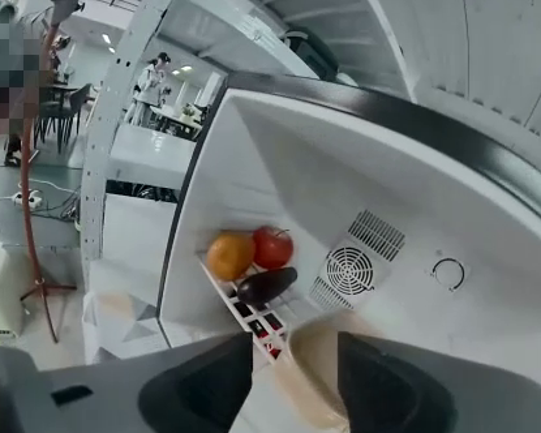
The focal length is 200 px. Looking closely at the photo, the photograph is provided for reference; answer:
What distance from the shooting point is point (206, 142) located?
240 mm

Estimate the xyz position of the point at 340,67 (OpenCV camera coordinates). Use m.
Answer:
(0.302, -0.700, 0.771)

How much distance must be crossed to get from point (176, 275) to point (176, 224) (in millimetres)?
94

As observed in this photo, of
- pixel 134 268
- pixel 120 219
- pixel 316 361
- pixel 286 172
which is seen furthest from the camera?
pixel 120 219

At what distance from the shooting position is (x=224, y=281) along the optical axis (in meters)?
0.271

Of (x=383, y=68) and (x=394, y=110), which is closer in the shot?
(x=394, y=110)

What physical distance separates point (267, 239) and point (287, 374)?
0.218m

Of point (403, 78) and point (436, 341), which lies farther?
point (403, 78)

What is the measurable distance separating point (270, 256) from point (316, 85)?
259 mm

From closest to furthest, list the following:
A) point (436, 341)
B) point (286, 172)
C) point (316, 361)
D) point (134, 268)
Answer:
1. point (316, 361)
2. point (436, 341)
3. point (286, 172)
4. point (134, 268)

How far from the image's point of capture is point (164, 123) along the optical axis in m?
2.254

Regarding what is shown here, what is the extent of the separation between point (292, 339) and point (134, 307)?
0.420m

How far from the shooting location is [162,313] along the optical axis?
33.9 centimetres

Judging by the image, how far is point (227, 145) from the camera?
0.256m

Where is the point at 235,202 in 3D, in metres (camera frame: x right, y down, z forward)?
(-0.056, -0.022, 0.315)

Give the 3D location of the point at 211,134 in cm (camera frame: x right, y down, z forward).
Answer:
(-7.3, -10.1, 23.7)

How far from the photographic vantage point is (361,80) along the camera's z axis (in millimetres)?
1072

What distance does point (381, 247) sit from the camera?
0.897ft

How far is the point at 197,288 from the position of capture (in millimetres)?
347

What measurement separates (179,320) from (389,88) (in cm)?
144.4

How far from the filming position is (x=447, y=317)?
7.36 inches

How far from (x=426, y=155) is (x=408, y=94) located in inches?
48.34

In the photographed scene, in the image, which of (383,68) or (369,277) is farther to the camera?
(383,68)
